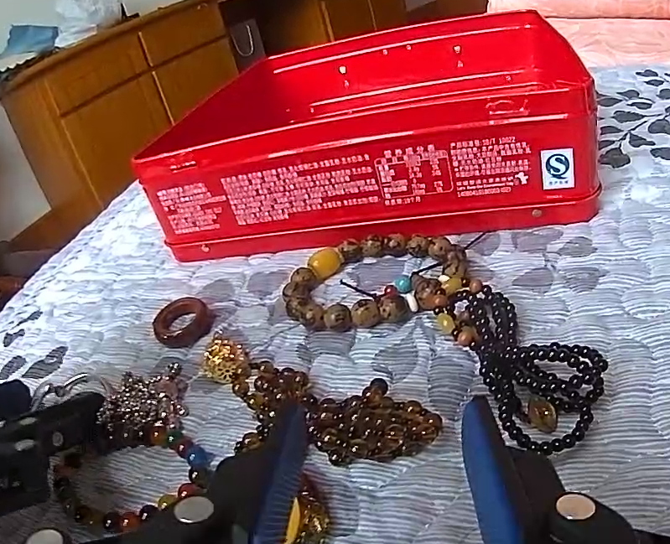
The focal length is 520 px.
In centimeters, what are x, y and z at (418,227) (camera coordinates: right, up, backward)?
(4.0, 2.2, -24.8)

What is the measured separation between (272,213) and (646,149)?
0.22m

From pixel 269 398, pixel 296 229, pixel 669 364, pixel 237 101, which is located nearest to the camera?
pixel 669 364

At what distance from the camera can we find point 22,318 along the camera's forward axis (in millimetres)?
306

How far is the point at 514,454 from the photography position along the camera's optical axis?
3.39 inches

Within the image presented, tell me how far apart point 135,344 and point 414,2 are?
401.2cm

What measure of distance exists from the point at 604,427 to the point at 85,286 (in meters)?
0.31

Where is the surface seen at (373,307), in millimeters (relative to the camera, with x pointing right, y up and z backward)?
(15, -14, -204)

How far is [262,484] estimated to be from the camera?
0.08 m

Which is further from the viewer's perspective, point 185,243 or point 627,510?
point 185,243

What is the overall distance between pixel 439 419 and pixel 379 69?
0.34 metres

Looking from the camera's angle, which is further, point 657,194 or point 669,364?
point 657,194

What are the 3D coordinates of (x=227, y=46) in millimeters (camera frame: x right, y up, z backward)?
(-426, 863, -1825)

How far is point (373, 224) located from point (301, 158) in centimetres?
4.8

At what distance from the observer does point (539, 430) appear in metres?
0.14

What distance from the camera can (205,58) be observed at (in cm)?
176.2

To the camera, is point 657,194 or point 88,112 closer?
point 657,194

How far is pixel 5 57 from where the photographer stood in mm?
1329

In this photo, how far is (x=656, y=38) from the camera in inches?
25.81

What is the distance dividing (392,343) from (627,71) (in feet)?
1.20

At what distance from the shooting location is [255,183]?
0.26 meters

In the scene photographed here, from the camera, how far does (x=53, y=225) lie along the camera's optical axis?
71.45 inches

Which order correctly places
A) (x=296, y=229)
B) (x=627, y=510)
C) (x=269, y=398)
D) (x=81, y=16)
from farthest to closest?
(x=81, y=16), (x=296, y=229), (x=269, y=398), (x=627, y=510)
